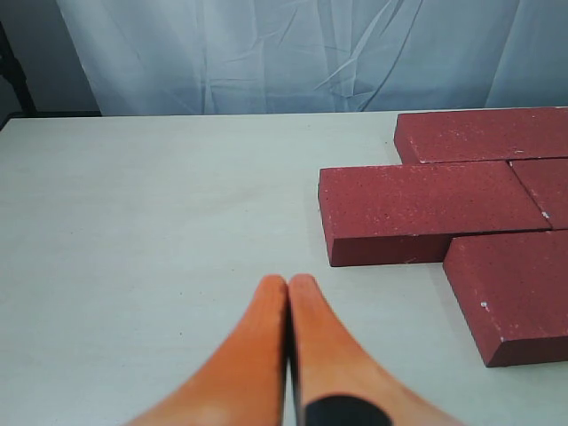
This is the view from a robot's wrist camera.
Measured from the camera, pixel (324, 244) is 52.2 cm away.
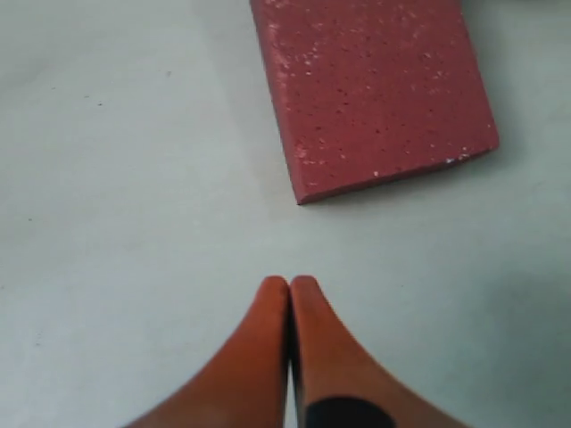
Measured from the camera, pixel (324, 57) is 26.0 cm away.
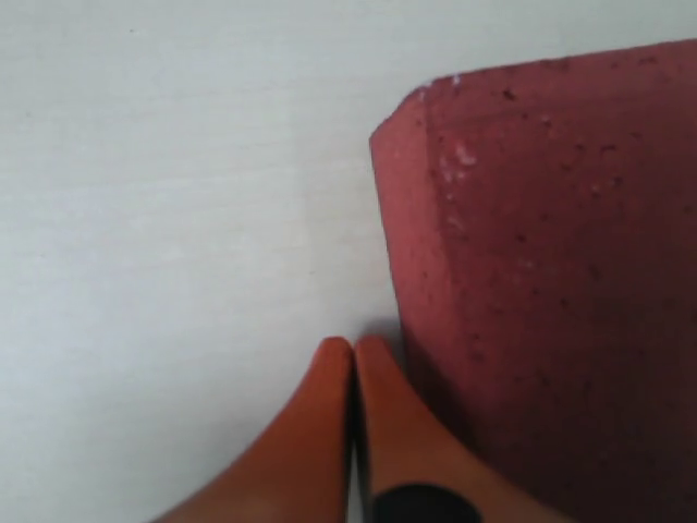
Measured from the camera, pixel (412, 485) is 6.5 cm away.
